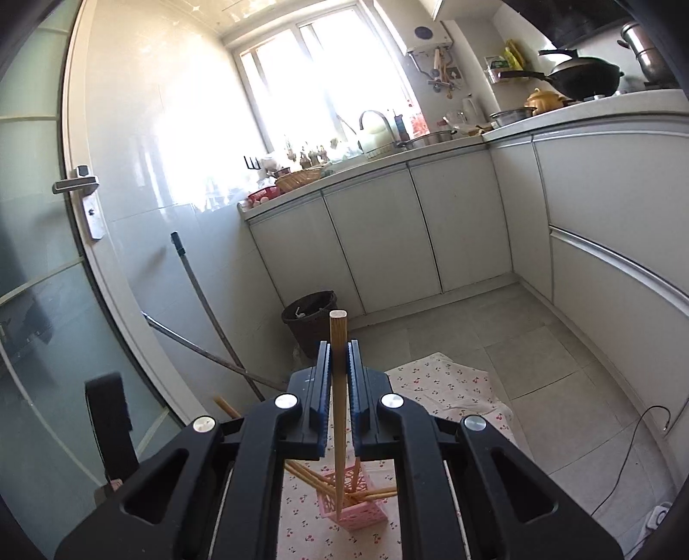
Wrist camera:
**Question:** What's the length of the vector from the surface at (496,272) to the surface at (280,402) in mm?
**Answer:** 1375mm

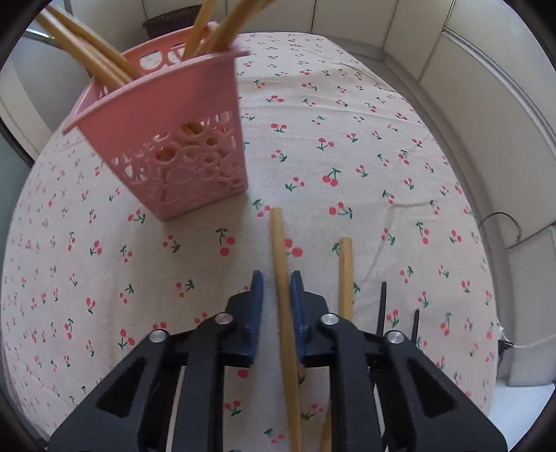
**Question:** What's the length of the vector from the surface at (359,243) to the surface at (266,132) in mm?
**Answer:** 118mm

